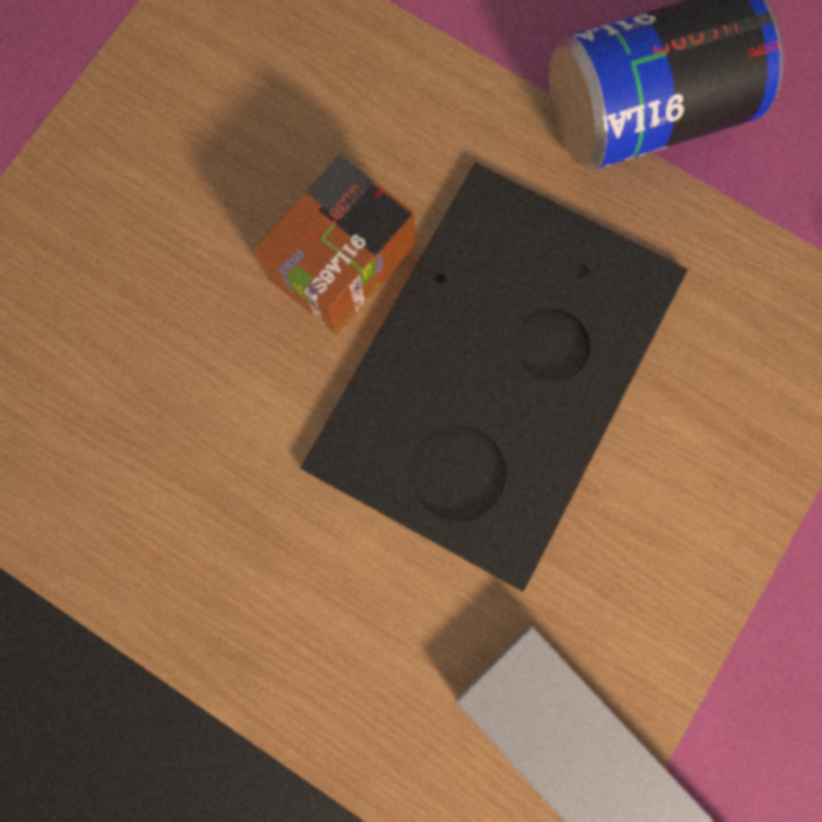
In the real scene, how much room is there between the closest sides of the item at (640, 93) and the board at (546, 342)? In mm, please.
About 25 mm

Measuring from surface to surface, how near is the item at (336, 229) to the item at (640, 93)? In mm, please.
About 106 mm

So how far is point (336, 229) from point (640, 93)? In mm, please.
About 176 mm

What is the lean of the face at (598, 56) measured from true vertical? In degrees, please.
About 82 degrees

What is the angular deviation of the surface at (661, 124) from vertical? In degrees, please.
About 26 degrees

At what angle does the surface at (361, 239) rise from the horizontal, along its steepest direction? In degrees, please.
About 0 degrees

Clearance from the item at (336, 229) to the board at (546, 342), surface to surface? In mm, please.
About 8 mm

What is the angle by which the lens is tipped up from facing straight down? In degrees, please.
About 10 degrees

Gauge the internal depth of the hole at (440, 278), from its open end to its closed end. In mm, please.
About 6 mm

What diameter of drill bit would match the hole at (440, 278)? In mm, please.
About 7 mm

